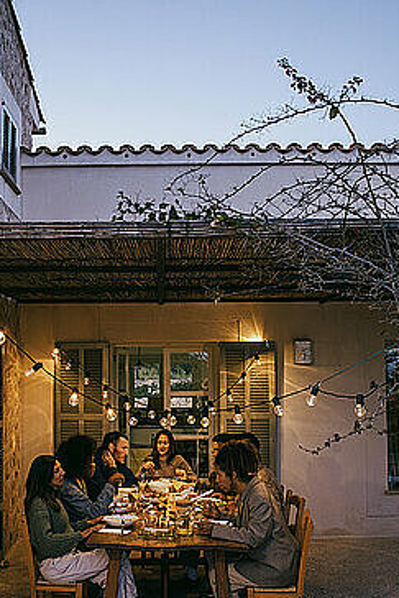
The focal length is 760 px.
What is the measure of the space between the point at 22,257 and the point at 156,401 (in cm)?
486

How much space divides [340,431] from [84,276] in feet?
14.4

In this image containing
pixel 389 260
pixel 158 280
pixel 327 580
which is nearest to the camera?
pixel 389 260

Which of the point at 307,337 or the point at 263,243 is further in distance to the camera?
the point at 307,337

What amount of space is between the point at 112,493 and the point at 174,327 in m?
3.11

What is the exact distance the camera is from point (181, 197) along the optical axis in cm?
860

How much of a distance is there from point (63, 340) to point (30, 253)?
4.65m

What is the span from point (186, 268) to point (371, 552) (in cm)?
436

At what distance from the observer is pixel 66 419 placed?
9.22m

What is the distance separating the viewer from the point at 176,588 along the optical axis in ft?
21.5

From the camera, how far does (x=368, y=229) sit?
387 cm

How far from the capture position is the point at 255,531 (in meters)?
5.12

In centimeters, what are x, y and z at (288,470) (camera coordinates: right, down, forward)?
(105, 204, 904)

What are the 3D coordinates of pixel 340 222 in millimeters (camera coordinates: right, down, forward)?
(719, -387, 3977)

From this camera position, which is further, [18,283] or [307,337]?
[307,337]

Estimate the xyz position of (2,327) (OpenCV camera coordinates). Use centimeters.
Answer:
(-205, 30, 786)

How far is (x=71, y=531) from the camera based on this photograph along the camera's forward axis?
560 centimetres

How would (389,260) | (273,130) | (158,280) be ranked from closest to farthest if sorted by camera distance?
(389,260) → (273,130) → (158,280)

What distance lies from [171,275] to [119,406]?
374 centimetres

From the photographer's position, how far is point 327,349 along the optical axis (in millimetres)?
9230

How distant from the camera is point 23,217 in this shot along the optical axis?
9021 mm

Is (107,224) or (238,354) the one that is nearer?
(107,224)

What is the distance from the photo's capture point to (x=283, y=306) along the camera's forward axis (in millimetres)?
9248
